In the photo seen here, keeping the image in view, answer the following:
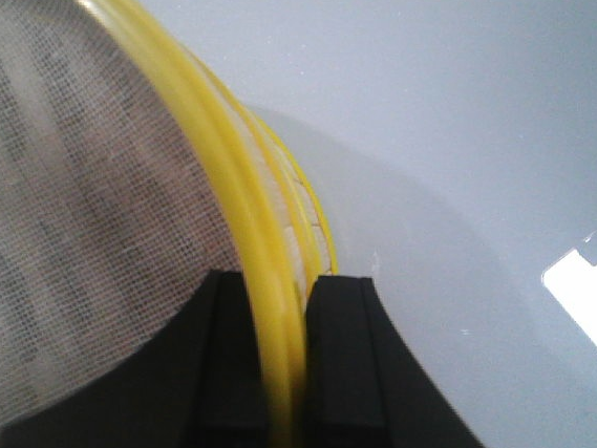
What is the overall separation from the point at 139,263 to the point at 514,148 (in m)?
0.151

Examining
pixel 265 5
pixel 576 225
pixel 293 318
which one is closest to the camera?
pixel 293 318

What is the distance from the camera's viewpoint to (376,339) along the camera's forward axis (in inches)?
3.65

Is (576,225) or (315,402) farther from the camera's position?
(576,225)

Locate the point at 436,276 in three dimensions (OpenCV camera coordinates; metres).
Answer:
(0.056, 0.021, 0.211)

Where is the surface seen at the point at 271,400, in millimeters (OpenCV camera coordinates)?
(-4, 29, 85)

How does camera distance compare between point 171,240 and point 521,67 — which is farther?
point 521,67

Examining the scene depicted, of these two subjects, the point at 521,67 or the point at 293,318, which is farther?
the point at 521,67

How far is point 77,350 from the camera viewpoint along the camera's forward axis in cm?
15.3

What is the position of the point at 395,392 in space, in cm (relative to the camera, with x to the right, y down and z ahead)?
(1.5, 2.5, 8.0)

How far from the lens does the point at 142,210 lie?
14.9 cm

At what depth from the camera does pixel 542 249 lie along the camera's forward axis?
0.205 metres

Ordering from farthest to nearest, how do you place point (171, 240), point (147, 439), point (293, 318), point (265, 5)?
point (265, 5) > point (171, 240) > point (293, 318) > point (147, 439)

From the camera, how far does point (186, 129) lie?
0.290 ft

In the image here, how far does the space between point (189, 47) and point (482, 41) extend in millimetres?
126

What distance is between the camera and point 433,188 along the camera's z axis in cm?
21.2

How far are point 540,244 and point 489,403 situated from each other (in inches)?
2.56

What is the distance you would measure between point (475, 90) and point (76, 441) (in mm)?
194

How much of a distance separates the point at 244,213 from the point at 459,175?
0.145 m

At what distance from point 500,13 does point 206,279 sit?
174 mm

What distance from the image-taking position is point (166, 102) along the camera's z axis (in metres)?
0.090

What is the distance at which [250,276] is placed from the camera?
0.088m

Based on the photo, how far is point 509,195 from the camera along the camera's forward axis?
20.7cm
